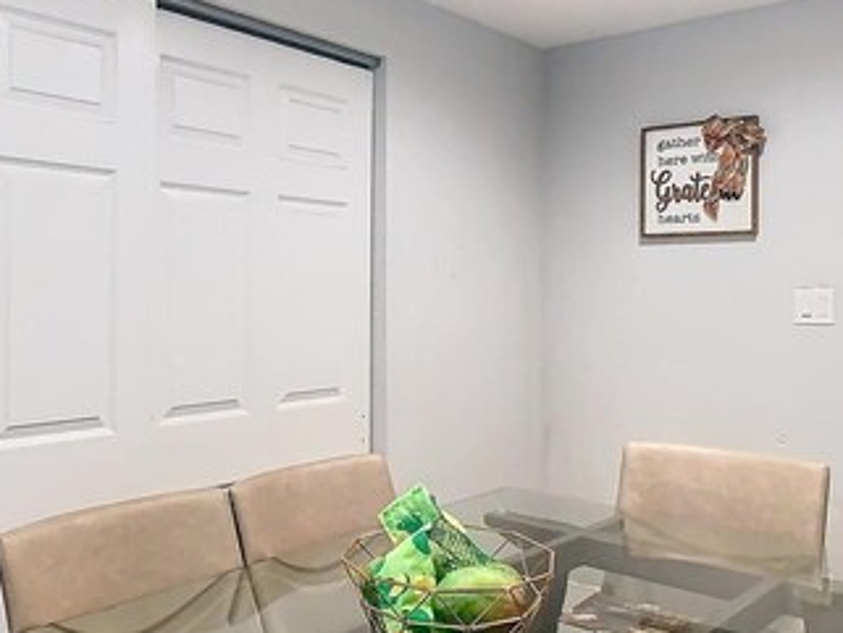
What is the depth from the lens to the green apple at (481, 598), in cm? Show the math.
Opposite edges: (432, 604), (529, 589)
Real span parallel to the image plane ≈ 13.9 cm
Span in pixels = √((529 - 432)² + (604 - 589)²) = 98 px
Focal length ≈ 870 px
Depth = focal length × real span / span in pixels = 870 × 13.9 / 98 = 123.4 cm
